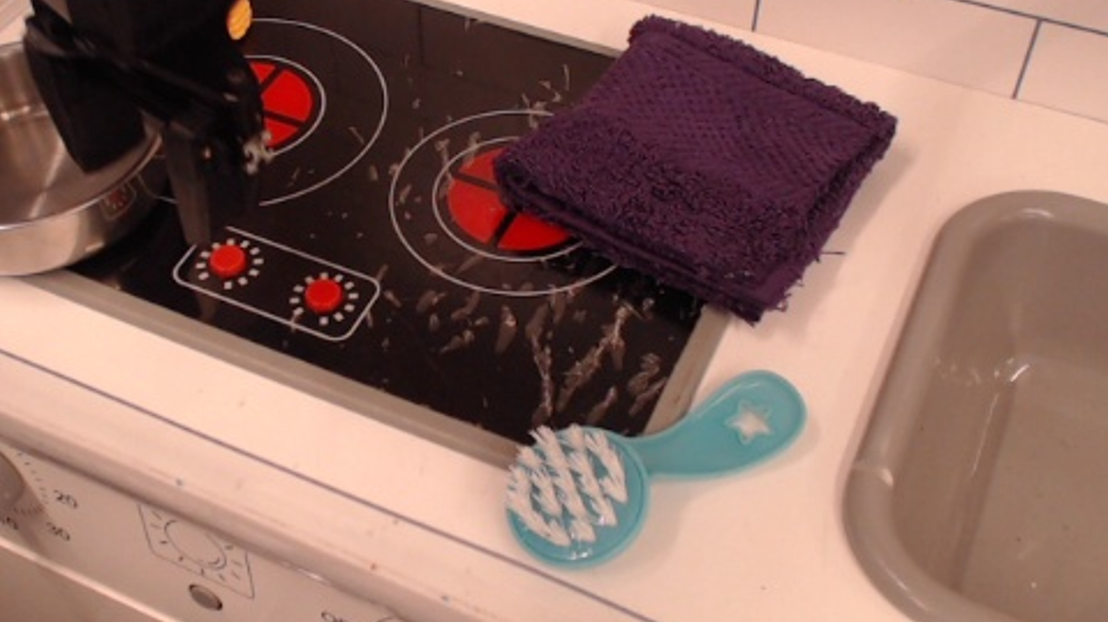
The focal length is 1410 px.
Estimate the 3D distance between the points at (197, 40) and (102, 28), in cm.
2.7
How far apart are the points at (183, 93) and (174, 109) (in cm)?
0.6
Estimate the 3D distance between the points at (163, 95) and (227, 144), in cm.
2.8
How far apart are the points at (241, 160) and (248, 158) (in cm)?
0.2
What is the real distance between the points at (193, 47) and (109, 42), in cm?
2.4
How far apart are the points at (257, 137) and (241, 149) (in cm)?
0.6
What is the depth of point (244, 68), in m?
0.39
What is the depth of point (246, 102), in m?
0.40
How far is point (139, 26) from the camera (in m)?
0.40
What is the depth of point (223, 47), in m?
0.40
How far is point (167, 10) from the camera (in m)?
0.40
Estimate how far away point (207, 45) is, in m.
0.40
